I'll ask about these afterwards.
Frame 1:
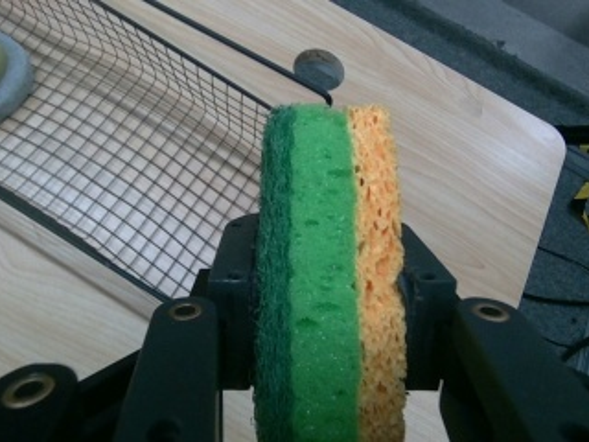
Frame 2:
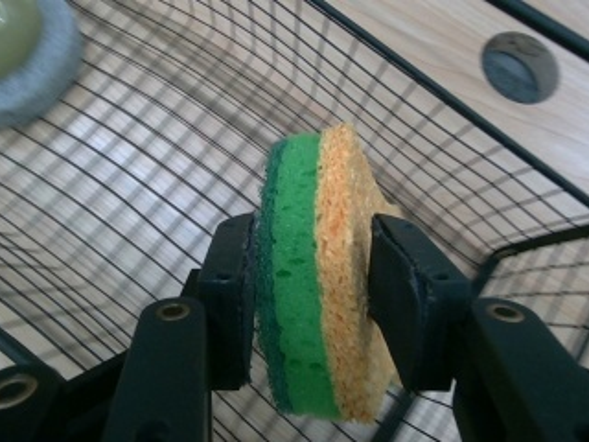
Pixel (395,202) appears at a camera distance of 8 inches.
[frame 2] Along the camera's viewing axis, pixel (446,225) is 8 inches out.
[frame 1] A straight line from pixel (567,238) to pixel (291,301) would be 49 inches long.
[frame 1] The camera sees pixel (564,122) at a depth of 47 inches.
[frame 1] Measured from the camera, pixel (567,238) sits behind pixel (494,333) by 40 inches.
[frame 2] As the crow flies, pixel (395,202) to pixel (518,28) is 6 inches.
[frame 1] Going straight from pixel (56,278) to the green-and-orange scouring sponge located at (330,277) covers 11 inches.
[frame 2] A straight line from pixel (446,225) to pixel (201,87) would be 6 inches long.
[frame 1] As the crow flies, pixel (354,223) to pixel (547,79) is 56 inches.
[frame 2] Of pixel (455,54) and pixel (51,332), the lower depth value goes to pixel (51,332).
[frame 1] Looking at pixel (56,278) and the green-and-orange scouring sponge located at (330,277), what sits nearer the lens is the green-and-orange scouring sponge located at (330,277).
